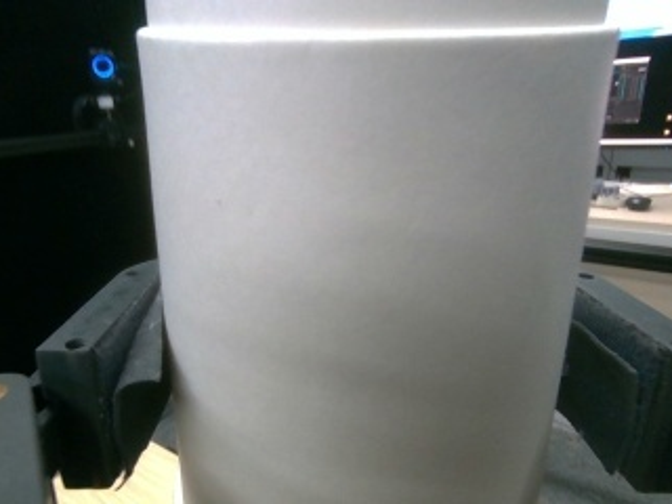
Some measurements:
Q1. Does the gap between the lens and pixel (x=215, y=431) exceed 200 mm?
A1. no

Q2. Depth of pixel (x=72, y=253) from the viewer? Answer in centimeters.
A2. approx. 121.6 cm

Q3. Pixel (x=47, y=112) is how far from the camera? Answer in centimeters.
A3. approx. 116.0 cm

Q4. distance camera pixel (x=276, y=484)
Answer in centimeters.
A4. approx. 6.6 cm

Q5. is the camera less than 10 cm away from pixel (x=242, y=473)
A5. yes

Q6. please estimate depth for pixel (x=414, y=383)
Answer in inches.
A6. approx. 2.2 in

